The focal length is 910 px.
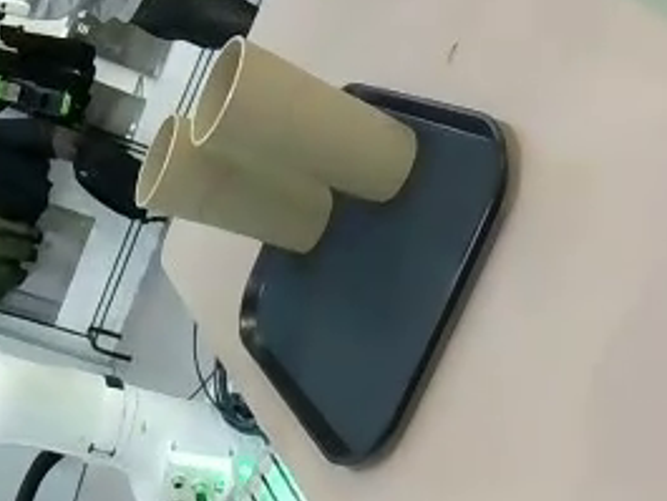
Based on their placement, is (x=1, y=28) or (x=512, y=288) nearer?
(x=512, y=288)

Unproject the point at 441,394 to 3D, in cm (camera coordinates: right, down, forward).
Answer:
(6.9, 8.9, 57.1)

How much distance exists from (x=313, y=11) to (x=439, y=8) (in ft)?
1.001

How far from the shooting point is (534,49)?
611 mm

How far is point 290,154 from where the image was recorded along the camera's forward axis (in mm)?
666

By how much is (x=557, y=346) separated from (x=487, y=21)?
0.292 meters

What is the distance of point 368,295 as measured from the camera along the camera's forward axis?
0.698m

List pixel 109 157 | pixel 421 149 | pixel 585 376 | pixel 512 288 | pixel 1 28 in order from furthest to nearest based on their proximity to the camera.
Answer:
pixel 109 157, pixel 1 28, pixel 421 149, pixel 512 288, pixel 585 376

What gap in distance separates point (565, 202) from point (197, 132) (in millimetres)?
288

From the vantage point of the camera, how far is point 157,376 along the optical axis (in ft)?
13.306

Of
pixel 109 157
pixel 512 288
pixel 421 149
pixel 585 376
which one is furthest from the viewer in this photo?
pixel 109 157

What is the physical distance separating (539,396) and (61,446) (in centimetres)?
73.1

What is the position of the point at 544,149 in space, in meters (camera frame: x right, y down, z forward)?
(0.133, -0.064, 0.565)

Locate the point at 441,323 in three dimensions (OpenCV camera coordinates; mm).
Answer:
(70, 46, 586)

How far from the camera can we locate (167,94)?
462.6 centimetres

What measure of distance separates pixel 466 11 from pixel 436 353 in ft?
0.944

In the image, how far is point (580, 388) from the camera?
1.529 ft

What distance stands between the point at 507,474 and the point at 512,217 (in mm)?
166

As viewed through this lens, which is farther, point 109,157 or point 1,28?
point 109,157

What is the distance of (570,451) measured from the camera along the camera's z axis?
1.489 ft

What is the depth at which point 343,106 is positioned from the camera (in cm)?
67.0

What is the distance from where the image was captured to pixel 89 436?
106.0cm
